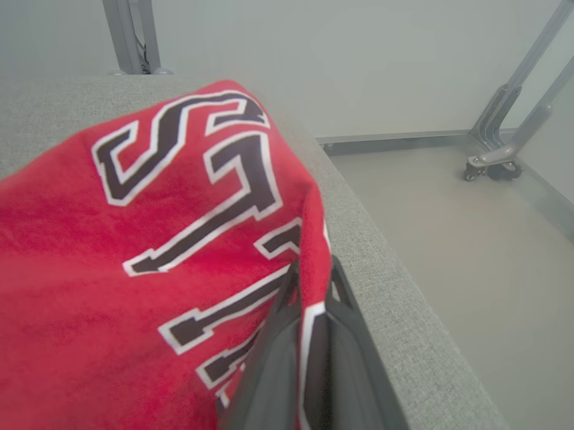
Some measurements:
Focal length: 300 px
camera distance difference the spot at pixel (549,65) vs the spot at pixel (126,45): 28 centimetres
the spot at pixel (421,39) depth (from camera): 67 centimetres
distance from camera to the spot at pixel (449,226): 75 centimetres
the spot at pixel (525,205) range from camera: 85 centimetres
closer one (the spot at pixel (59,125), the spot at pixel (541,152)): the spot at pixel (59,125)
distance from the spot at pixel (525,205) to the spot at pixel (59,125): 110 centimetres
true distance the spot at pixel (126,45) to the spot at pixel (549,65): 106 centimetres
